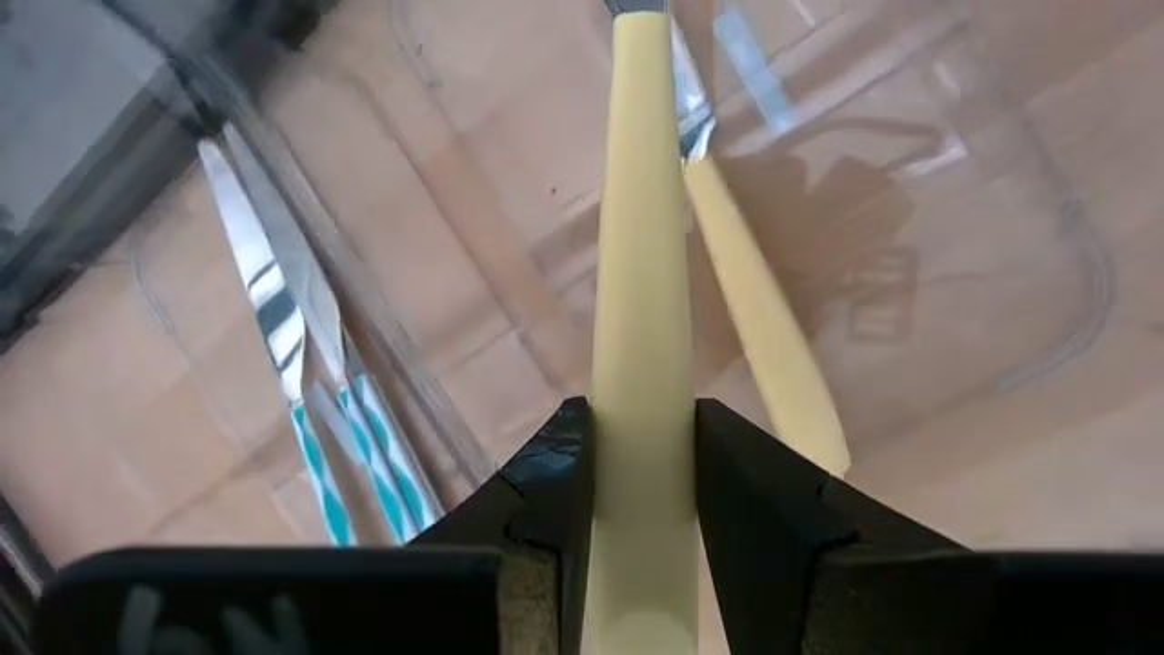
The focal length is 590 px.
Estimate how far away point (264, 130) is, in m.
0.224
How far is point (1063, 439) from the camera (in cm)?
17.7
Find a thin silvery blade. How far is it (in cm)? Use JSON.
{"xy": [277, 312], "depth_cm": 24.0}
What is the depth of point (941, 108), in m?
0.167
